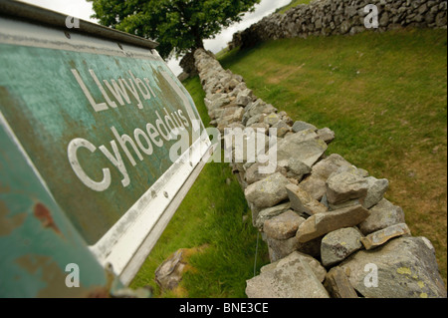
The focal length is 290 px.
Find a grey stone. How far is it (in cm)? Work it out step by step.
Pixel: (287, 280)
Edge pixels: (247, 283), (318, 279)
Apparent size = sqrt((318 - 247)^2 + (283 - 279)^2) = 71 px
Physical size: about 30.0 cm
Depth = focal length * physical size / apparent size = 290 * 30.0 / 71 = 122.5 cm
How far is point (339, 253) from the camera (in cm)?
132.3
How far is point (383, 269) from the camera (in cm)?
120.3
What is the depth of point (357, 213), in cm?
144.7
